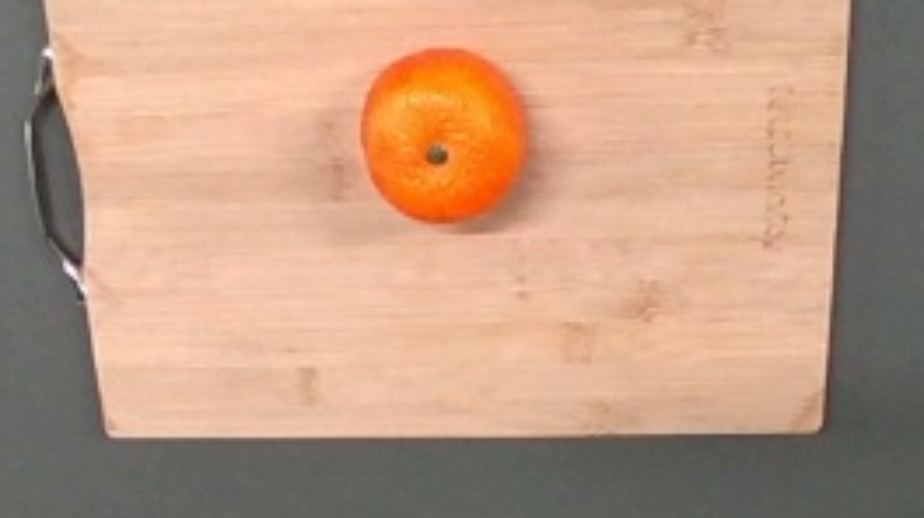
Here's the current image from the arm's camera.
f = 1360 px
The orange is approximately 6.4 centimetres in width.
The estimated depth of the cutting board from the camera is 59.2 centimetres.
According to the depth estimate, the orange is 51.7 centimetres from the camera.
